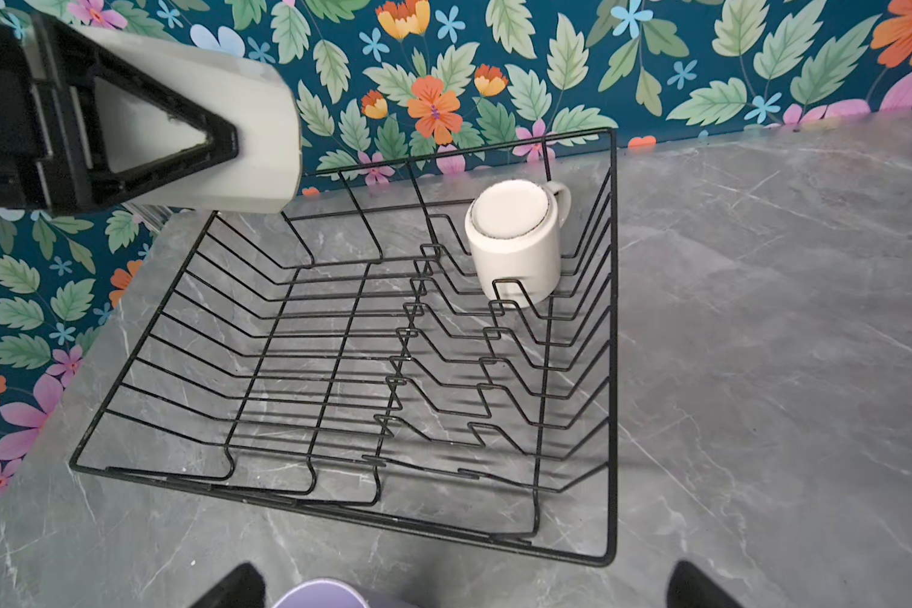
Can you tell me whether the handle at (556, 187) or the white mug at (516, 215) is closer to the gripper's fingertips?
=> the white mug
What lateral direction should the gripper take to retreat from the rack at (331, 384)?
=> right
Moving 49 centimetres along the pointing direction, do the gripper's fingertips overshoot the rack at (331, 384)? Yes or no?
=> yes
